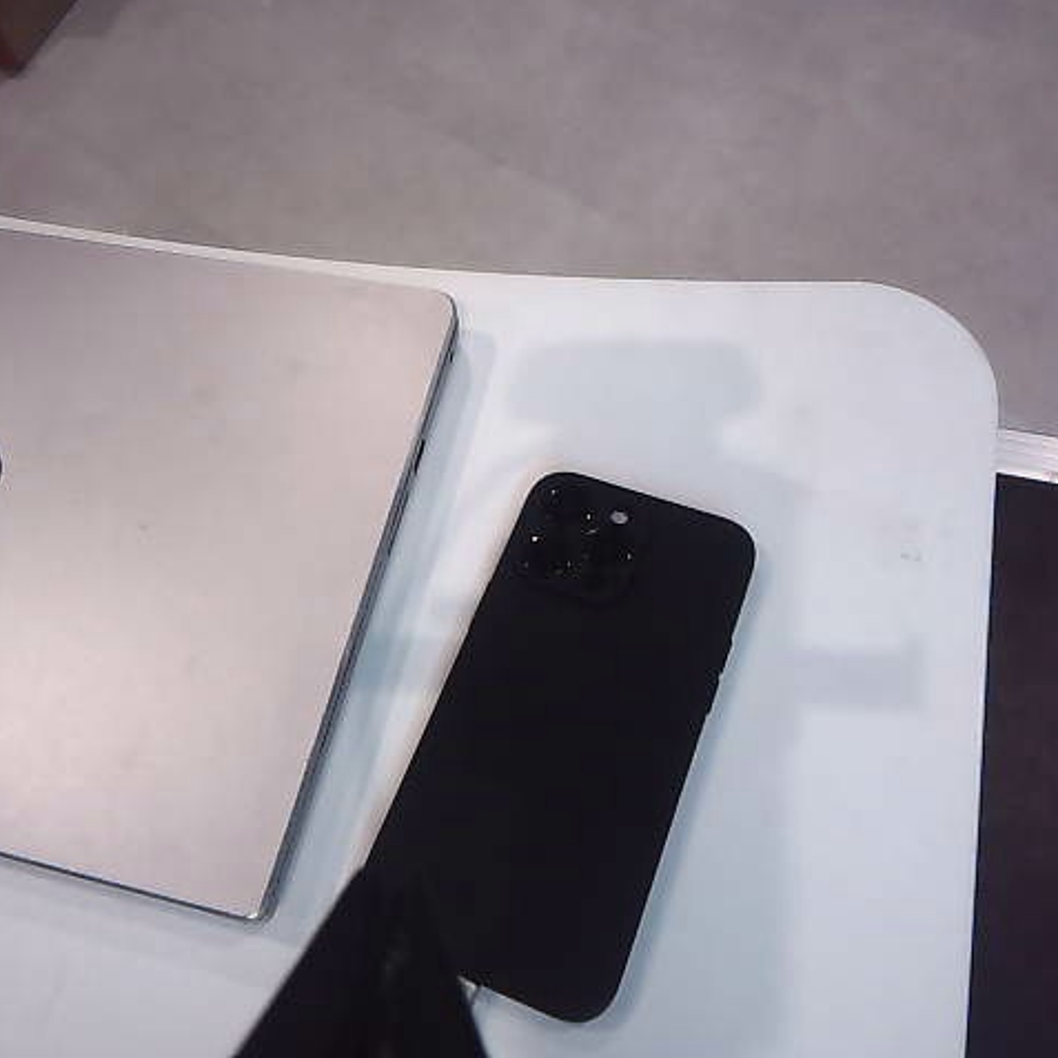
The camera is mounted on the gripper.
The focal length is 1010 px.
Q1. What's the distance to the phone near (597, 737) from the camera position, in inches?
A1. Roughly 12.2in.

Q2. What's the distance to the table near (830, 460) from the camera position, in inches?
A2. Roughly 14.1in.

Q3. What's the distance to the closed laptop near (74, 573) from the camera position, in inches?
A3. Roughly 13.5in.

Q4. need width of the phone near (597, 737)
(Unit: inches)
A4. I'd put it at 3.1in.

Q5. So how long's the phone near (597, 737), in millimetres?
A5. It's about 162mm long.

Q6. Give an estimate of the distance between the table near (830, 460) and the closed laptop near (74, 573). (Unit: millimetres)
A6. Estimated: 265mm.

